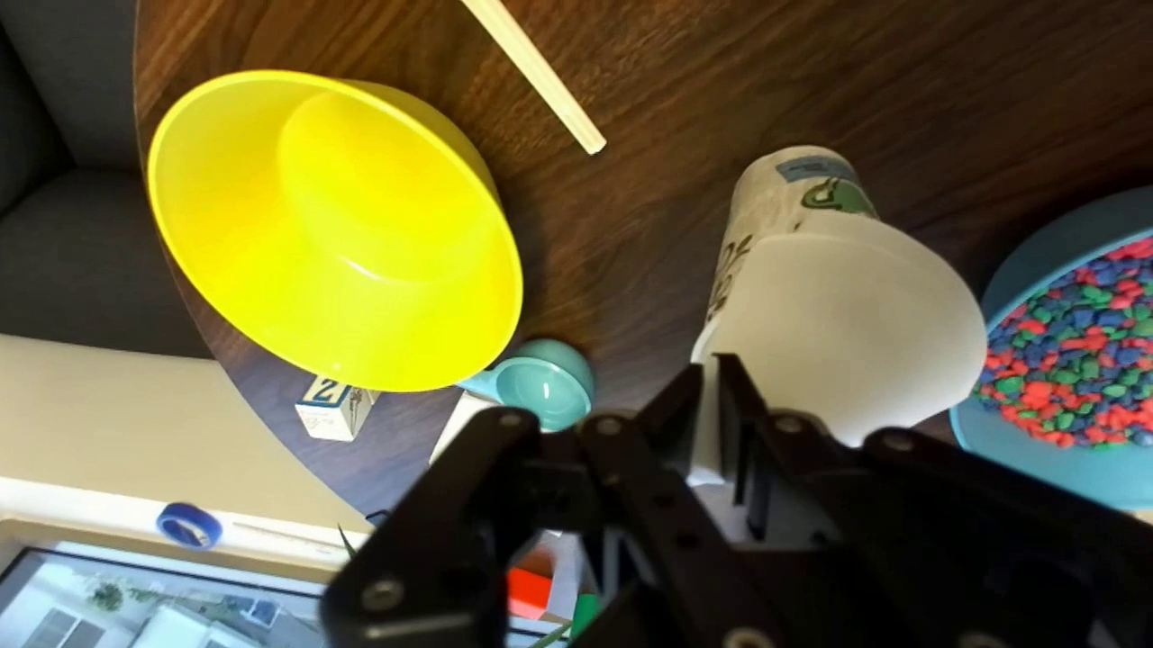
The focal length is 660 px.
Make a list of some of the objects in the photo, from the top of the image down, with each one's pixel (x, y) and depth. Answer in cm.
- wooden chopstick: [540, 81]; 30.0 cm
- yellow bowl: [350, 230]; 37.5 cm
- dark gray couch: [82, 261]; 114.6 cm
- colorful gravel: [1072, 365]; 31.7 cm
- teal measuring cup: [549, 379]; 40.2 cm
- blue bowl: [1121, 477]; 33.1 cm
- blue tape roll: [187, 526]; 106.9 cm

